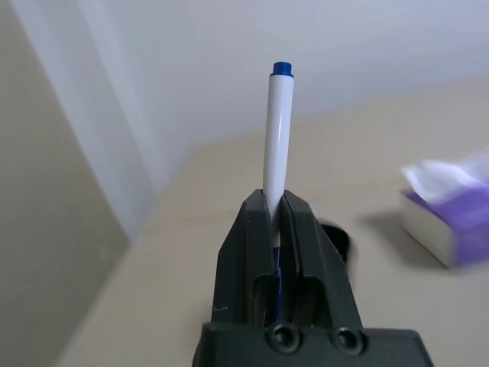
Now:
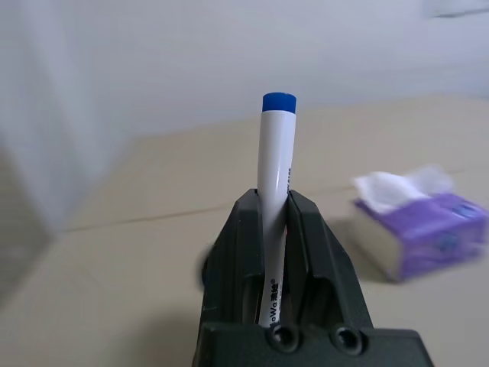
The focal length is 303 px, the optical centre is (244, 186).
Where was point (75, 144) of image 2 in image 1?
[142, 155]
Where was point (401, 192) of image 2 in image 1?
[451, 179]
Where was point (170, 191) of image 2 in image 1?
[227, 192]
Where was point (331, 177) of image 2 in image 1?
[383, 168]
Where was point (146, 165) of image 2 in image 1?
[204, 169]
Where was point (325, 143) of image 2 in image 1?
[377, 133]
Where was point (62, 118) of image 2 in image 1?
[130, 133]
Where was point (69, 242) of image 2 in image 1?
[145, 242]
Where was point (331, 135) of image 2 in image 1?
[383, 125]
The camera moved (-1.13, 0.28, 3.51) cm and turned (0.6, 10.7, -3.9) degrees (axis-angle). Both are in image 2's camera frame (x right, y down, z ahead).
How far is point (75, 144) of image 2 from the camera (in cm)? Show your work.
In image 1: (142, 155)
Lens distortion: small
Corrected for the turn = (142, 155) rotated by (-0.6, -10.7, 3.9) degrees = (77, 146)
Shift in x = 77 − 75 = 2 px, too small to triangulate
Depth by eye ≈ 92.8 cm
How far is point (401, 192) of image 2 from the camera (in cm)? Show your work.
In image 1: (451, 179)
Lens distortion: small
Corrected for the turn = (451, 179) rotated by (-0.6, -10.7, 3.9) degrees = (377, 194)
Shift in x = 377 − 401 = -24 px
Pixels from centre = 377 − 244 = 133 px
Depth = (focal length × move right − pixels from centre × move ahead) ÷ shift = (303 × (-1.13) − 133 × 3.51) ÷ (-24) = (-342.39 − 466.83) ÷ (-24) = -809.22 ÷ (-24) = 33.7 cm
